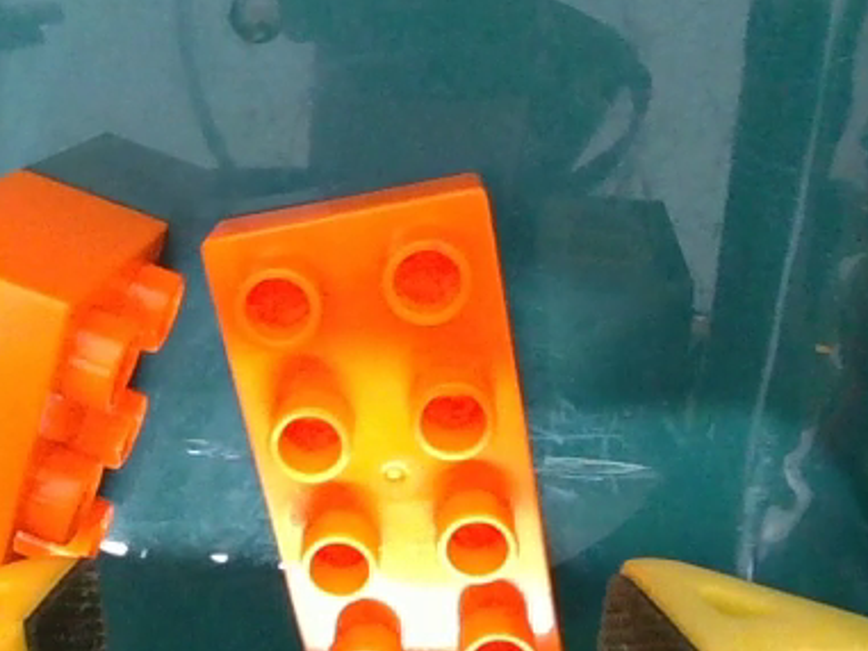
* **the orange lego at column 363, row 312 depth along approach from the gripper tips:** 0.015 m
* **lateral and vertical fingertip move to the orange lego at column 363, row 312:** Right by 0.001 m, then up by 0.026 m
